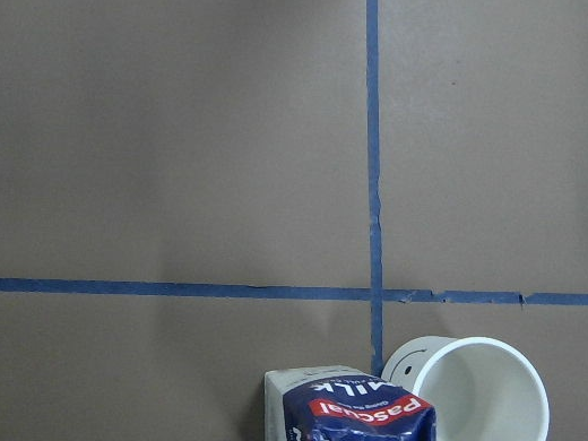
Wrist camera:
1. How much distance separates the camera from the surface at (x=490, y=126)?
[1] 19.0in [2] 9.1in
1
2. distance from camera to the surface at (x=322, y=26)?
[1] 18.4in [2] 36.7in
1
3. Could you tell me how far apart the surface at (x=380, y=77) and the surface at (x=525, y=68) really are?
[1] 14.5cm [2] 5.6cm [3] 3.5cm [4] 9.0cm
1
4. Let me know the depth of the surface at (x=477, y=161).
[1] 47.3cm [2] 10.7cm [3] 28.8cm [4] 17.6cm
1
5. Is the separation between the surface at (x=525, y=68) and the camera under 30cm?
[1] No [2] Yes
1
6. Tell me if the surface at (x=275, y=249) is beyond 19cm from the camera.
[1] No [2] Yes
2
